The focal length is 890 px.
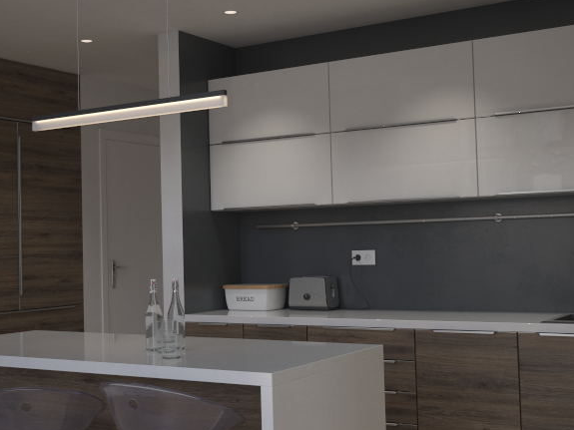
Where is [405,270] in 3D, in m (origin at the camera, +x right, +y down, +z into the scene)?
(0.67, 0.31, 5.02)

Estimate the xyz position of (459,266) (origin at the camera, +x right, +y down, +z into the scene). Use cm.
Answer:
(94, 28, 486)

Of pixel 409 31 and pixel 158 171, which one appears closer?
pixel 409 31

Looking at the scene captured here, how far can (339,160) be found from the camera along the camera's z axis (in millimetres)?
4884

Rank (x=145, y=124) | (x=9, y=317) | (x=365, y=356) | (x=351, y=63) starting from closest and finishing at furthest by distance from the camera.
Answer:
(x=365, y=356) < (x=351, y=63) < (x=9, y=317) < (x=145, y=124)

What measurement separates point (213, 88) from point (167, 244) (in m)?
0.99

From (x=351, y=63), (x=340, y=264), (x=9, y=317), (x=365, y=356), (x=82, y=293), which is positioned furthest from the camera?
(x=82, y=293)

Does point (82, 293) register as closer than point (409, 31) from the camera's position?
No

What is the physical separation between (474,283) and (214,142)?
1733mm

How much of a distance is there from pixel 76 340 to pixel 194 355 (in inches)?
32.6

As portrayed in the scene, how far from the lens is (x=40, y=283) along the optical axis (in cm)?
591

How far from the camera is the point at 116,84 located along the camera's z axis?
6651 mm

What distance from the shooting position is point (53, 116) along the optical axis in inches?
145

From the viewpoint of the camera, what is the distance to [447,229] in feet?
16.1

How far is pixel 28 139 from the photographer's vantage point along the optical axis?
586 cm

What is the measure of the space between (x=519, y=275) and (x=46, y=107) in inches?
131

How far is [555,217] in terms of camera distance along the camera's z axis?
4.61 meters

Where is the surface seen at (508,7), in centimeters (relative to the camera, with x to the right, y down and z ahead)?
(118, -111, 475)

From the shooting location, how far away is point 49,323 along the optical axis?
19.6 ft

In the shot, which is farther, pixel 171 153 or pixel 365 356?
pixel 171 153

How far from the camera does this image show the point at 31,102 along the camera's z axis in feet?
19.4

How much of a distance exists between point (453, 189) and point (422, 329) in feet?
2.46

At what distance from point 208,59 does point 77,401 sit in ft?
9.45
